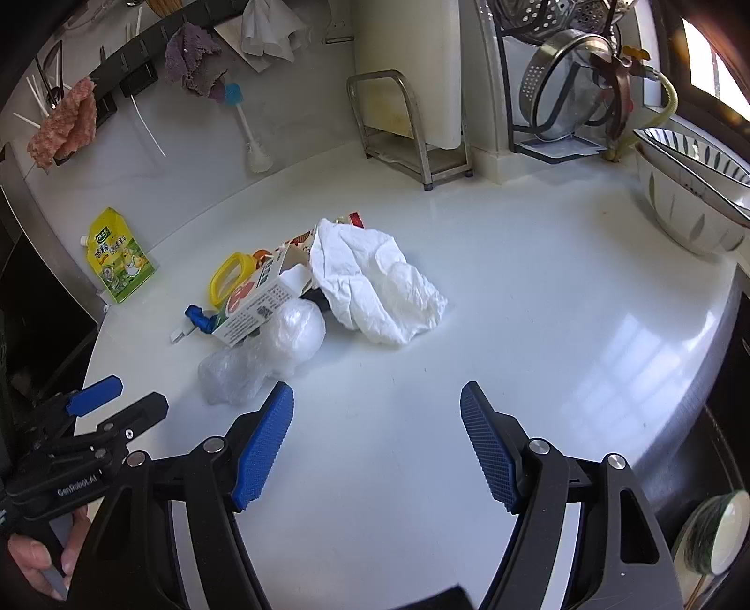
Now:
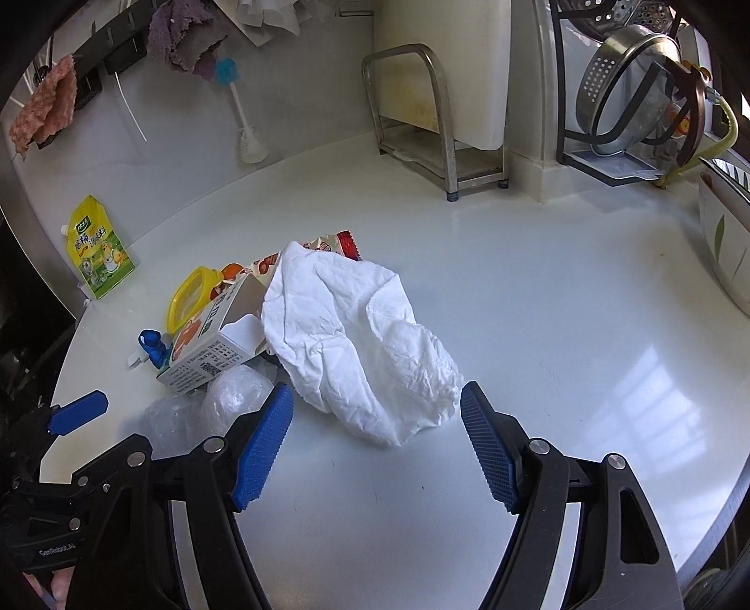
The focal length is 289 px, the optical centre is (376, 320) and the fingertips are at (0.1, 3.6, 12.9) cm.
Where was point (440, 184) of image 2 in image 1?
[418, 178]
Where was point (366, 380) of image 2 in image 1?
[379, 301]
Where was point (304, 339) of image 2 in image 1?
[337, 277]
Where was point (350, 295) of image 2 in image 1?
[363, 250]
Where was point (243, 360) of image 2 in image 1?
[293, 298]
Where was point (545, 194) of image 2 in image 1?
[502, 178]
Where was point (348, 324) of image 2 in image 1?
[364, 268]
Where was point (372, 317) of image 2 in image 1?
[379, 261]
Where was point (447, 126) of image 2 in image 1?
[419, 132]
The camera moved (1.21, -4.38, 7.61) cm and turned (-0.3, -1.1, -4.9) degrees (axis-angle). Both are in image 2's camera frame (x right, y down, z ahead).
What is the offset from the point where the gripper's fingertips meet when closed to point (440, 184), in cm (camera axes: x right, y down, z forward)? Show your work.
Match in image 1: (418, 178)
Lens distortion: too large to triangulate
Depth: about 28.8 cm
Right of the camera: about 7.0 cm
Down from the camera: about -15.0 cm
Offset = (right, down, depth) - fingertips = (7.0, -15.0, 28.8) - (0.1, 3.6, 12.9) = (6.9, -18.6, 15.9) cm
If I closed now, would that point be between the fingertips? no
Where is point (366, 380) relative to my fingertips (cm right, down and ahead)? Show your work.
Match in image 1: (379, 301)
Lens distortion: small
Corrected for the turn = (379, 301) rotated by (0.3, 1.1, 4.9) degrees = (386, 300)
Disparity in y = 300 - 380 = -80 px
Pixels from centre = 300 - 320 = -20 px
Depth = (focal length * move down - pixels from centre * move ahead) / disparity = (289 * (-4.38) - (-20) * 7.61) / (-80) = (-1265.82 - (-152.2)) / (-80) = -1113.62 / (-80) = 13.9 cm
Right of the camera = (x - centre x) * depth / focal length = (366 - 376) * 13.9 / 289 = -0.5 cm
Down from the camera = (y - centre y) * depth / focal length = (380 - 320) * 13.9 / 289 = 2.9 cm
Offset = (right, down, depth) - fingertips = (-0.5, 2.9, 13.9) - (0.1, 3.6, 12.9) = (-0.6, -0.7, 1.0) cm
If I closed now, would that point be between the fingertips? maybe
